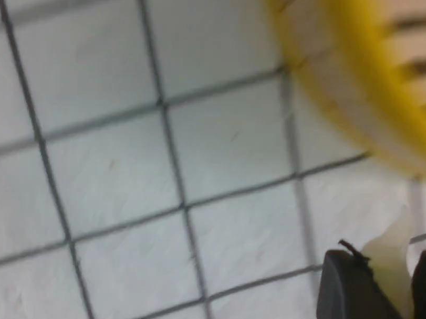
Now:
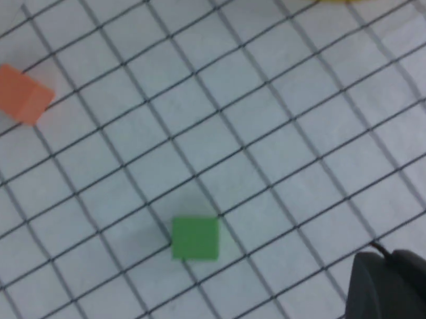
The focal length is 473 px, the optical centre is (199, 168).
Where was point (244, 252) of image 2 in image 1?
out of view
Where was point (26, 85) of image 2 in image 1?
out of view
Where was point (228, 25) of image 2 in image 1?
[170, 154]
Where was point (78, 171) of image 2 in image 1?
out of view
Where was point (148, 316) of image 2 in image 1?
out of view
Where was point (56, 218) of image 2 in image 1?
out of view
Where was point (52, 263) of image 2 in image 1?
out of view
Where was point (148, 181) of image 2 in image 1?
out of view
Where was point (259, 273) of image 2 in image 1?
out of view
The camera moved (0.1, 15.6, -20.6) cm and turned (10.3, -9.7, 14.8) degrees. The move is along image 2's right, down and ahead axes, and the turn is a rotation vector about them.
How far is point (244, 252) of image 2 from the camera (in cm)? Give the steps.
Match in image 1: out of view, so can't triangulate
Depth by eye ≈ 38.9 cm
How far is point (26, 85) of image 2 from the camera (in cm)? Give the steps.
Match in image 1: out of view, so can't triangulate
Depth by eye ≈ 38.5 cm
